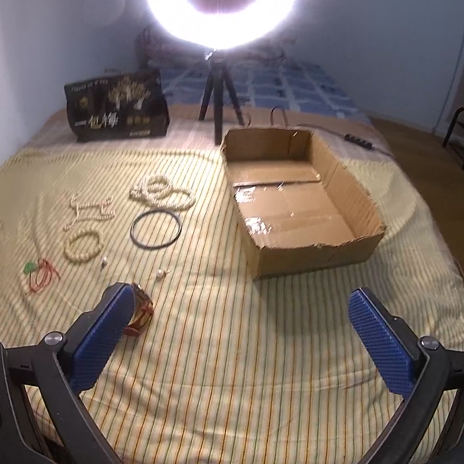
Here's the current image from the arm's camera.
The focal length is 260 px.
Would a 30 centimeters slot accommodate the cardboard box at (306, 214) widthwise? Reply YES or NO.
YES

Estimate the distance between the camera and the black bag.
about 48.6 centimeters

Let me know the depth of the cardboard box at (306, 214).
about 37.2 centimeters

